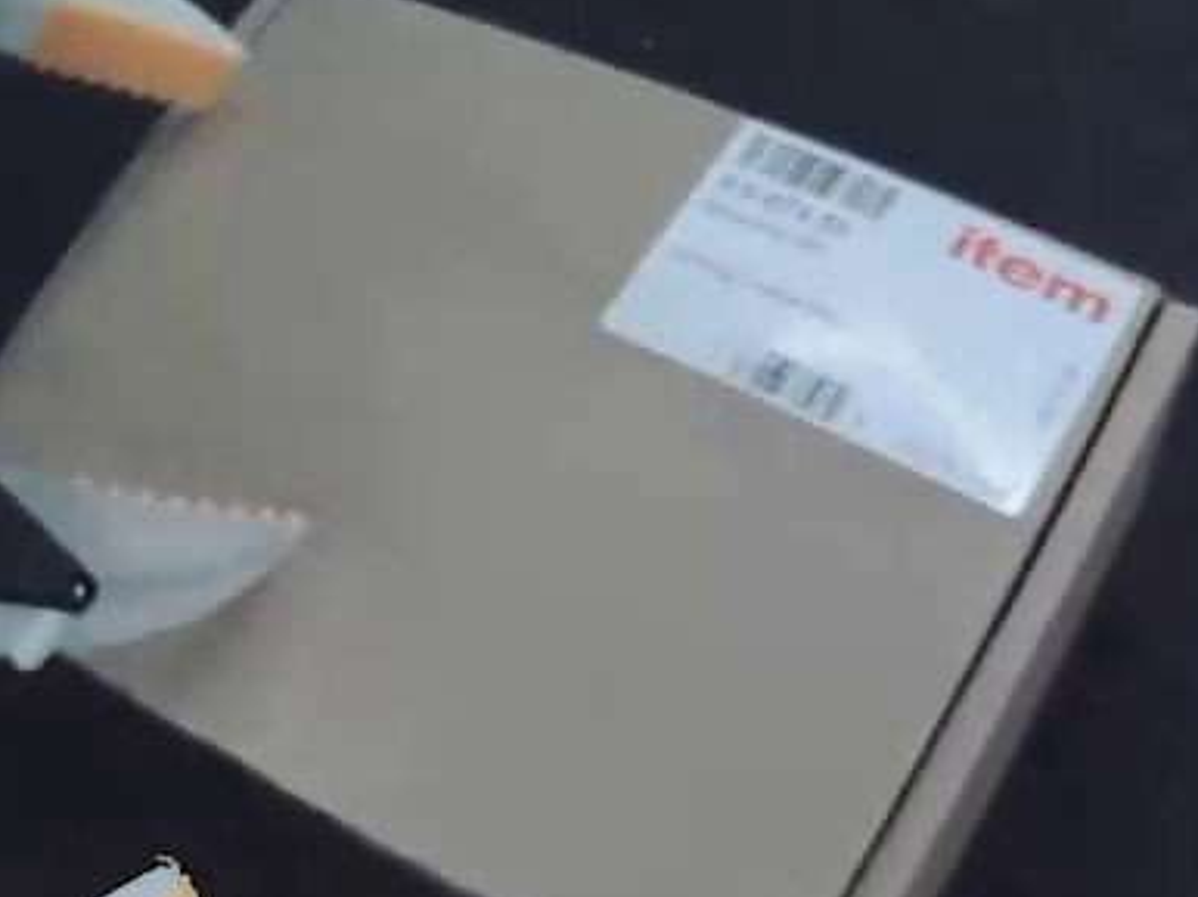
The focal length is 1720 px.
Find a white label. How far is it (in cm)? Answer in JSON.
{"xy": [867, 311], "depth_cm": 24.3}
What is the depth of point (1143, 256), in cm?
35.5
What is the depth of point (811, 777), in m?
0.220
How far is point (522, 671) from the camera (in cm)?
22.9
